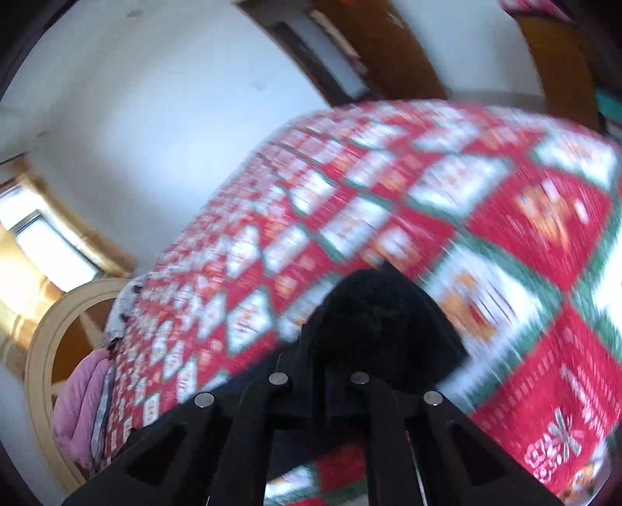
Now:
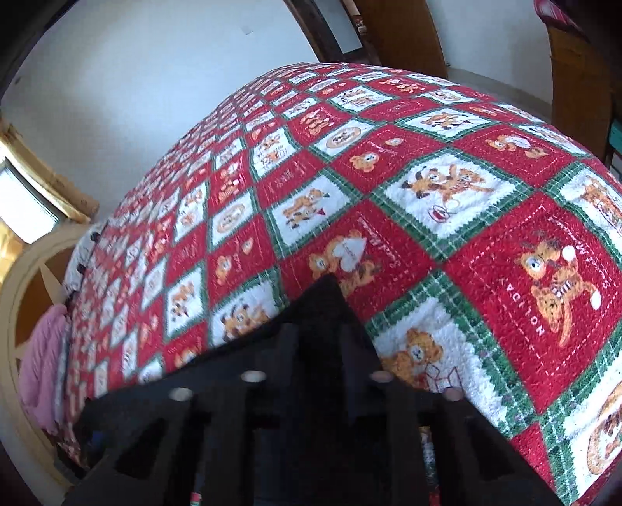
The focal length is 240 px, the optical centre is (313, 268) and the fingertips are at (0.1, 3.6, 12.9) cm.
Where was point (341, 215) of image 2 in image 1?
[384, 223]
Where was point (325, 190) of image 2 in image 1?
[366, 209]
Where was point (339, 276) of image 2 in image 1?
[395, 263]
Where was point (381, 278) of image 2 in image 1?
[426, 253]
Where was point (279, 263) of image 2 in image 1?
[339, 267]
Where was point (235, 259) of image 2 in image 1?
[296, 275]
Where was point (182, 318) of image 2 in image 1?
[247, 333]
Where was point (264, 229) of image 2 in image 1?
[319, 248]
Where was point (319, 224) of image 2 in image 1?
[367, 233]
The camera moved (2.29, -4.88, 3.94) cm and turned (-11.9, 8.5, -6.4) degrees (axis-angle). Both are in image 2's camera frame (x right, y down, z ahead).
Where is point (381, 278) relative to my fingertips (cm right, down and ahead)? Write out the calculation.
Same point in image 1: (426, 253)
Lens distortion: small
Without the rotation = (426, 253) rotated by (11.9, -8.5, 6.4) degrees = (391, 215)
Shift in y = 215 - 278 = -63 px
Pixels from centre = 215 - 268 = -53 px
Depth = (focal length * move down - pixels from centre * move ahead) / shift = (240 * (-4.88) - (-53) * 3.94) / (-63) = (-1171.2 - (-208.82)) / (-63) = -962.38 / (-63) = 15.3 cm
Right of the camera: about 4.5 cm
Down from the camera: about 0.7 cm
From the fingertips = (right, down, depth) - fingertips = (4.5, 0.7, 15.3) - (0.1, 3.6, 12.9) = (4.4, -2.9, 2.4) cm
Between the fingers? no
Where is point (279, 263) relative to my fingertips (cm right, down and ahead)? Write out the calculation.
Same point in image 1: (339, 267)
Lens distortion: small
Without the rotation = (339, 267) rotated by (11.9, -8.5, 6.4) degrees = (306, 218)
Shift in y = 218 - 263 = -45 px
Pixels from centre = 218 - 268 = -50 px
Depth = (focal length * move down - pixels from centre * move ahead) / shift = (240 * (-4.88) - (-50) * 3.94) / (-45) = (-1171.2 - (-197)) / (-45) = -974.2 / (-45) = 21.6 cm
Right of the camera = (x - centre x) * depth / focal length = (279 - 313) * 21.6 / 240 = -3.1 cm
Down from the camera = (y - centre y) * depth / focal length = (263 - 268) * 21.6 / 240 = -0.5 cm
From the fingertips = (right, down, depth) - fingertips = (-3.1, -0.5, 21.6) - (0.1, 3.6, 12.9) = (-3.2, -4.1, 8.7) cm
Between the fingers? no
